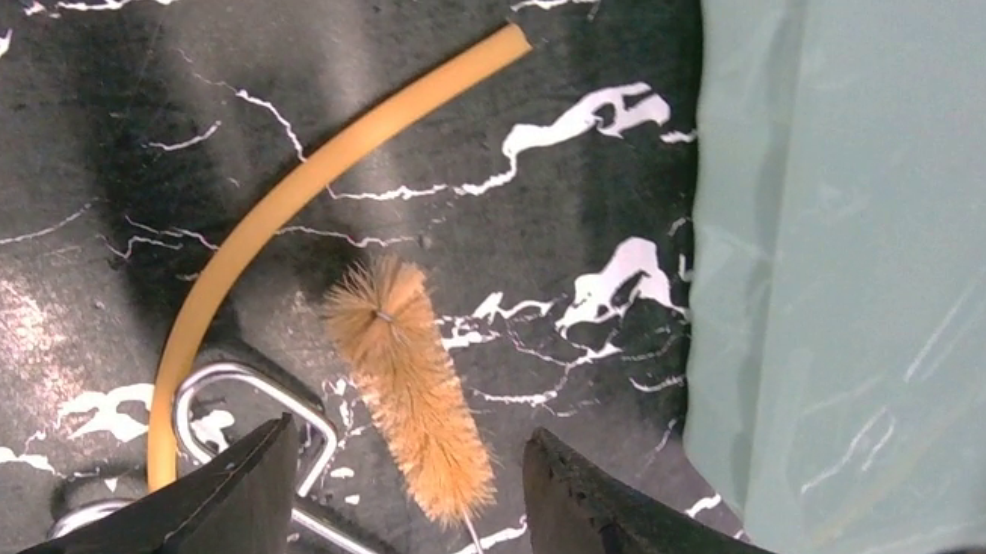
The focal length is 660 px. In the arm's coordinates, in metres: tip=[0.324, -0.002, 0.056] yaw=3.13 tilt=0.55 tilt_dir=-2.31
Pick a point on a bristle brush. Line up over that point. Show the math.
Bristle brush: at (379, 311)
Going straight down, the gripper lands at: (351, 365)
Error right in the image ≈ 0.008 m
Error up in the image ≈ 0.016 m
Image right, in the arm's axes = (cos(yaw), sin(yaw)) = (cos(3.13), sin(3.13)) = (-1.000, 0.012)
Image up, in the arm's axes = (-sin(yaw), cos(yaw)) = (-0.012, -1.000)
Move = error right · image right + error up · image up = 0.008 · (-1.000, 0.012) + 0.016 · (-0.012, -1.000) = (-0.008, -0.016) m
New position = tip + move = (0.324, -0.002) + (-0.008, -0.016) = (0.316, -0.018) m
Length of the move = √((-0.008)² + (-0.016)²) = 0.018 m
Lined up before moving (within 0.02 m)? 0.018 < 0.02, so yes
